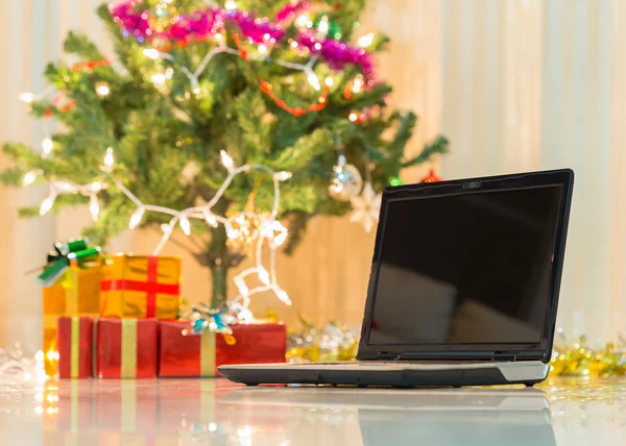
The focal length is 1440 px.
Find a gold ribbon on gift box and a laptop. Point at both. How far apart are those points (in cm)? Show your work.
Gold ribbon on gift box: at (128, 349), depth ≈ 201.4 cm
Laptop: at (453, 289), depth ≈ 172.2 cm
Offset across the image ≈ 43.5 cm
Depth offset = 201.4 − 172.2 = 29.2 cm
Distance = √(offset across the image² + depth offset²) = √(43.5² + 29.2²) = 52.4 cm
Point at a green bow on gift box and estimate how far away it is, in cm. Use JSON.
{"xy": [66, 259], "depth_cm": 208.1}
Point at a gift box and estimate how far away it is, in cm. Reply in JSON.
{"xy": [68, 291], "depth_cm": 208.5}
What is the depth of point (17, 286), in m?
3.021
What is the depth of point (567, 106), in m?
2.856
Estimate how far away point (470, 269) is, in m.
1.721
